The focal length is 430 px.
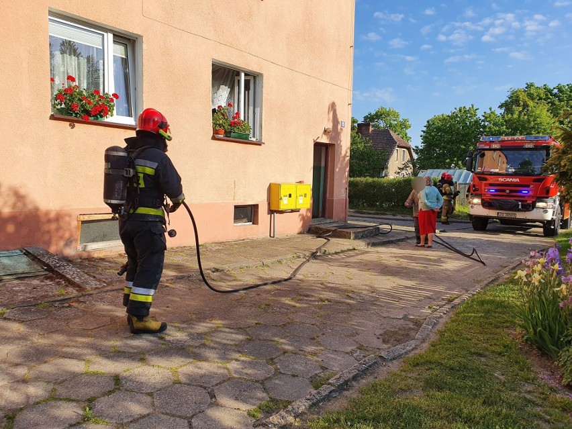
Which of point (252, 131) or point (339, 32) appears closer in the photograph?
point (252, 131)

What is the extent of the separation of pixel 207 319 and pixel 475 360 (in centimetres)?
266

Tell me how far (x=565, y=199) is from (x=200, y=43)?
6.73 meters

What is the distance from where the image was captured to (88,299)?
494 centimetres

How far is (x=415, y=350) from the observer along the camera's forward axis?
13.2ft

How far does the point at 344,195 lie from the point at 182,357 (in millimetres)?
9992

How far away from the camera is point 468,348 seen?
3945 millimetres

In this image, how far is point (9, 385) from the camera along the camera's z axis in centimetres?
294

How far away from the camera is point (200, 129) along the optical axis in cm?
838

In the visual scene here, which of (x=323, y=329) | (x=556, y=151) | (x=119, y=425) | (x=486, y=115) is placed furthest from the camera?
(x=486, y=115)

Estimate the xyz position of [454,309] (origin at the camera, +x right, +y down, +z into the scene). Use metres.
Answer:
(2.12, 1.20, 5.35)

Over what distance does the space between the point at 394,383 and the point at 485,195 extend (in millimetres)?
12860

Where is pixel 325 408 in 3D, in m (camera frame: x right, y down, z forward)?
(0.27, 1.33, 2.92)

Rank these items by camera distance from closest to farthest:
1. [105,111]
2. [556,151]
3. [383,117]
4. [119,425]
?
[119,425]
[556,151]
[105,111]
[383,117]

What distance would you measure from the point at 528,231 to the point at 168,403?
15723 millimetres

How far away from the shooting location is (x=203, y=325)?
14.4 ft

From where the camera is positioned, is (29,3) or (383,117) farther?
(383,117)

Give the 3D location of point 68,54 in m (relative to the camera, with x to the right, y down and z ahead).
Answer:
(-3.39, -2.49, 6.64)

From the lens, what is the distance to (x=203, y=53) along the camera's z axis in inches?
328

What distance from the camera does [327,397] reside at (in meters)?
3.04

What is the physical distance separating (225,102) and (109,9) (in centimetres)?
308

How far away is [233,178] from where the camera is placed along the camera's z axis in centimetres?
920
